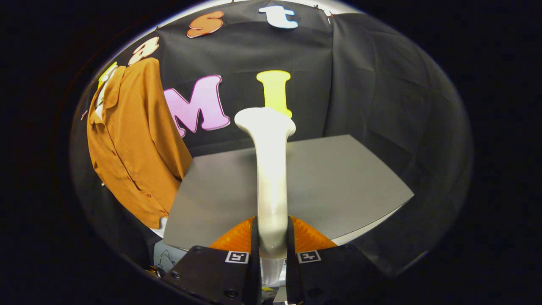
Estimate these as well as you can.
How far does the spot at x=303, y=138 lie from the point of view of this shot?
1. 89.0 centimeters
2. 28.9 centimeters
3. 16.5 centimeters
4. 50.7 centimeters
1
How far does the grey desk at x=338, y=178 lie from the point of view of this shot?
1. 15.3 centimeters
2. 28.0 centimeters
2
How far does the spot at x=219, y=235 lie from the point of view of this shot?
1. 49.2 centimeters
2. 30.3 centimeters
3. 18.7 centimeters
3
How far does the spot at x=313, y=134 lie from the point of view of this shot?
1. 157.3 centimeters
2. 89.3 centimeters
3. 50.7 centimeters
4. 28.8 centimeters
2
How far does the spot at x=243, y=246 lie from the point of view of this shot?
1. 8.0 centimeters
2. 4.8 centimeters
3. 13.3 centimeters
4. 22.1 centimeters
1
How far does the spot at x=310, y=157 lie from the point of view of this shot?
1. 69.3 centimeters
2. 18.5 centimeters
3. 35.8 centimeters
3
I need to know: is the spot at x=340, y=201 over 40 centimeters from the camera?
1. Yes
2. No
2
For this image, determine the depth of the spot at x=182, y=112.
1. 28.9 centimeters
2. 56.5 centimeters
2
